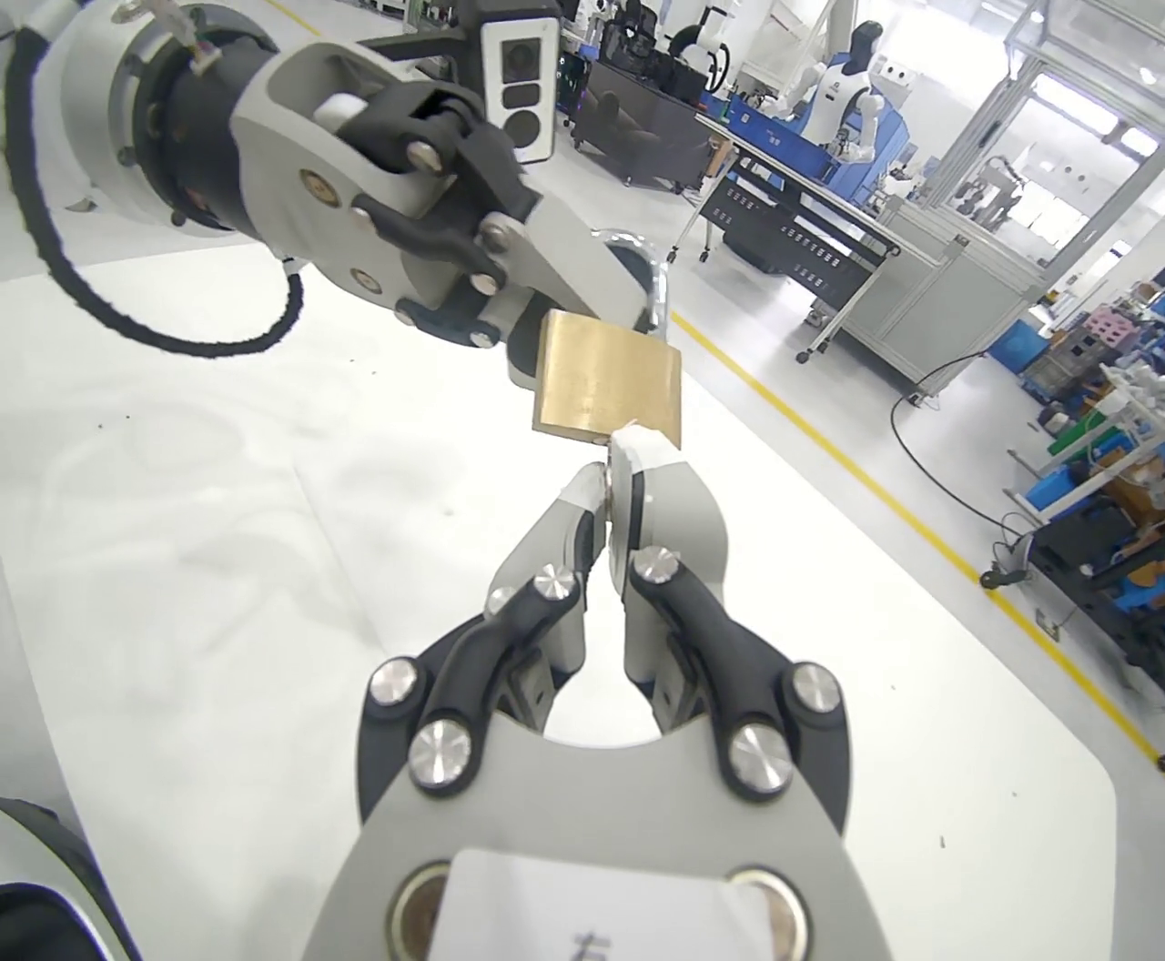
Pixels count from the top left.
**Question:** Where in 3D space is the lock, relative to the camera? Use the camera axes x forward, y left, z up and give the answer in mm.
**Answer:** 128, -7, 25

